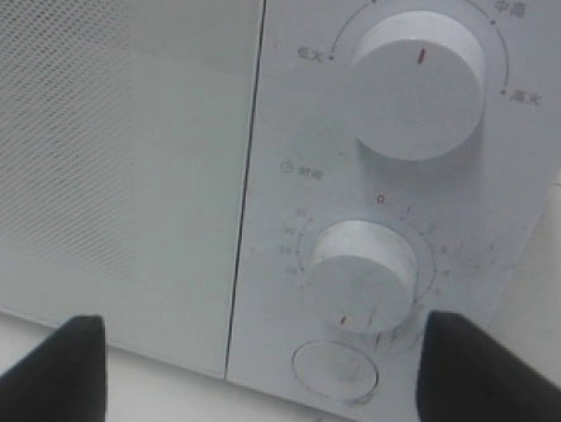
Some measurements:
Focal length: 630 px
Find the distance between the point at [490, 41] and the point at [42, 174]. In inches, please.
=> 6.7 in
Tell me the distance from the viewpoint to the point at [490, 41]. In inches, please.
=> 6.7 in
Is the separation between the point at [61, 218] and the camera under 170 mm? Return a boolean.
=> false
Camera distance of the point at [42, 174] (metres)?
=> 0.245 m
